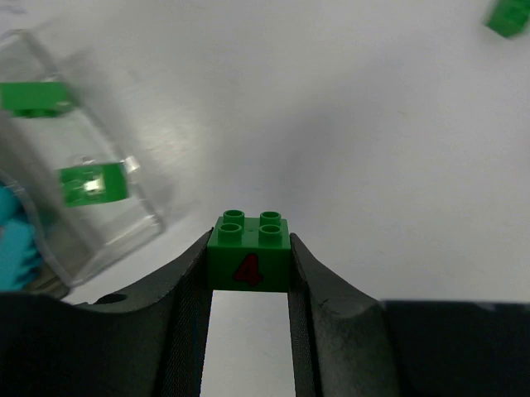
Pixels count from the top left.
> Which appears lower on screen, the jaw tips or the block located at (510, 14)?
The jaw tips.
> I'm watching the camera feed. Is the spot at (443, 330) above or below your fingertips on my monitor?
Below.
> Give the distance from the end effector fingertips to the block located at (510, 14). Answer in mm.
335mm.
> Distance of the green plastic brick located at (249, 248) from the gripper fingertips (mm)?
26mm.
